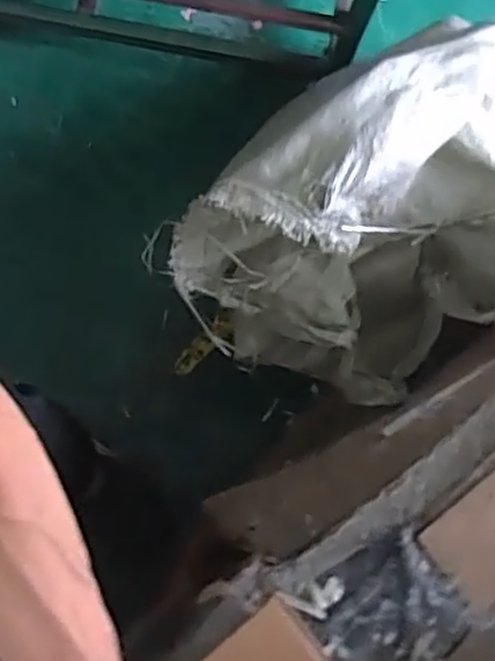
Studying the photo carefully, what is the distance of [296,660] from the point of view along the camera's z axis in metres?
0.743

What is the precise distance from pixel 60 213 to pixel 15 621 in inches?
47.19

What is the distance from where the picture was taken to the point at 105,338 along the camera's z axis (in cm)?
151.9

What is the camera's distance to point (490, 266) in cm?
108.5

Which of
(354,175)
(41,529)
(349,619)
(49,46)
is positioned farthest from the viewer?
(49,46)

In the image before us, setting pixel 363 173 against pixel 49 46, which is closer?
pixel 363 173

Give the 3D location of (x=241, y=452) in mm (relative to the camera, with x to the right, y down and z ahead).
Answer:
(-20, 226, 1483)

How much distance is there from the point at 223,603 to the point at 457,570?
0.229 metres

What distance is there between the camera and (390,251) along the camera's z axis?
1119 millimetres

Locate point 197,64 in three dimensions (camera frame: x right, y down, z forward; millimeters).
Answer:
(-121, -637, 1643)

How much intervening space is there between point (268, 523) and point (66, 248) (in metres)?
0.865

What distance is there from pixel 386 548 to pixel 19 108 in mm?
1309

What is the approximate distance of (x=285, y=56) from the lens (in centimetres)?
157.7

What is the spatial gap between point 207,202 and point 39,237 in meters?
0.700

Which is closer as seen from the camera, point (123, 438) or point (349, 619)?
point (349, 619)

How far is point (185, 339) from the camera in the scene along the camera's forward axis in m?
1.539

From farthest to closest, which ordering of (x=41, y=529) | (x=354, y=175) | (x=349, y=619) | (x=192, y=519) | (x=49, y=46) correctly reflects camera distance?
(x=49, y=46)
(x=192, y=519)
(x=354, y=175)
(x=349, y=619)
(x=41, y=529)

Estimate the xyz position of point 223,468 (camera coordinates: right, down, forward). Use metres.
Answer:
(-0.054, 0.255, 1.467)

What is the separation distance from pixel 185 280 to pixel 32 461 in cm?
62.1

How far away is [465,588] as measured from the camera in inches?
30.09

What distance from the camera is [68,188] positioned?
1542mm

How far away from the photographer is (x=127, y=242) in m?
1.534
